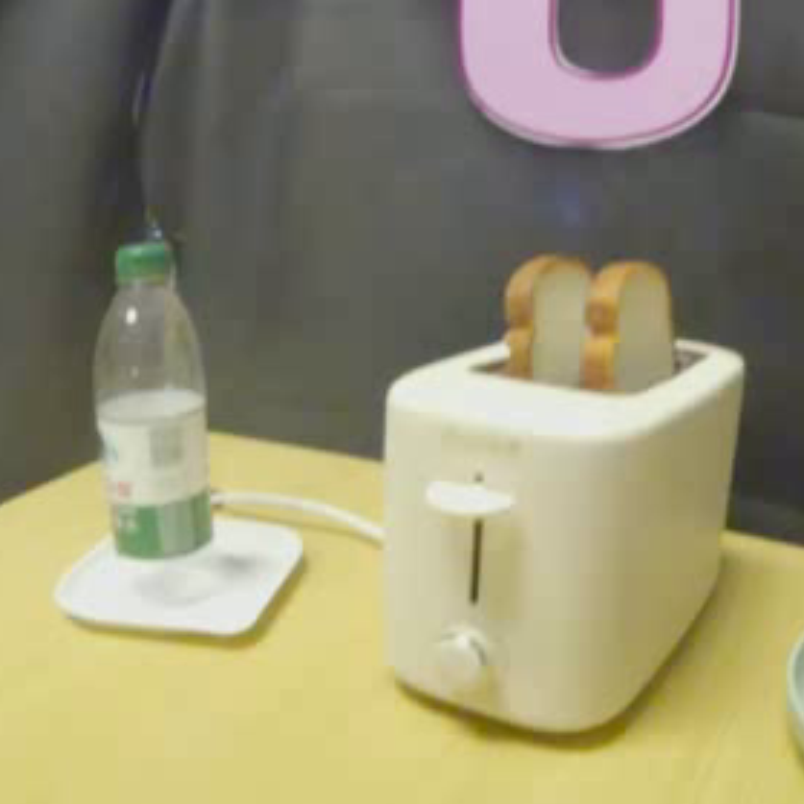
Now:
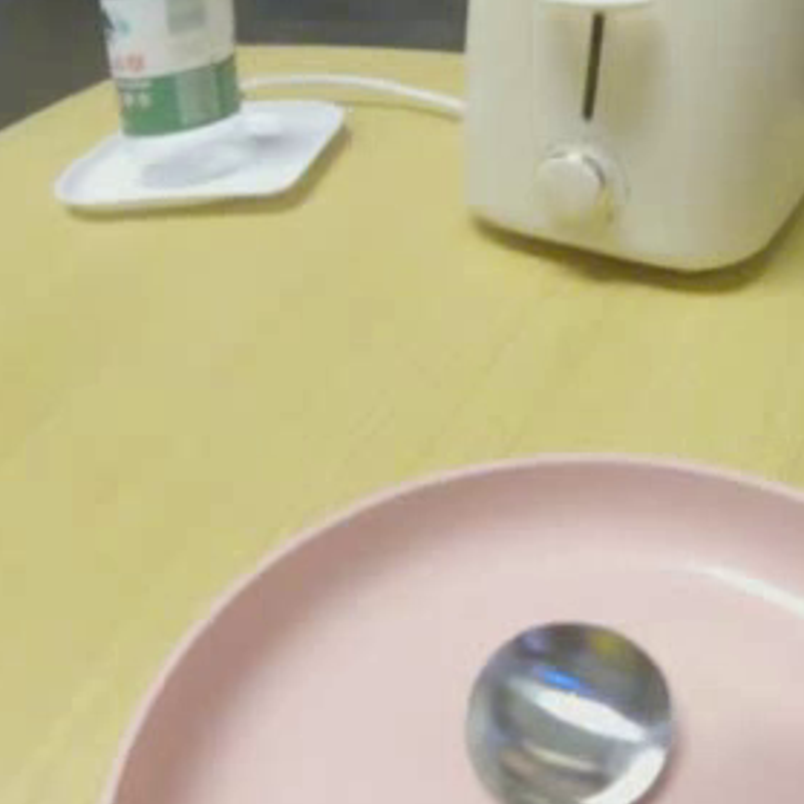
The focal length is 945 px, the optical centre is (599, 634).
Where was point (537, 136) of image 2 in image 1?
[434, 619]
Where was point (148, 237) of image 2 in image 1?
[129, 658]
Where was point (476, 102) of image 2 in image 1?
[390, 574]
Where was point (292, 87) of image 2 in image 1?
[261, 507]
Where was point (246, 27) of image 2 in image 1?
[228, 429]
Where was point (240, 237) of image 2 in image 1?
[205, 671]
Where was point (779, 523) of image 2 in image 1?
out of view
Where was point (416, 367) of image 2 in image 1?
out of view
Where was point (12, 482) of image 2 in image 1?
out of view
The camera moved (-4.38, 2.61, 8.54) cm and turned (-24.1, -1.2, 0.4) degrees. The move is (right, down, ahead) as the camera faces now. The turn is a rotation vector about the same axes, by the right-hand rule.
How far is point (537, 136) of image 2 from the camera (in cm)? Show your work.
Same point in image 1: (434, 619)
Lens distortion: too large to triangulate
Depth by eye ≈ 30.5 cm
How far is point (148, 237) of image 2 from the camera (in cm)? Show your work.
Same point in image 1: (129, 658)
Lens distortion: too large to triangulate
Depth by eye ≈ 36.3 cm
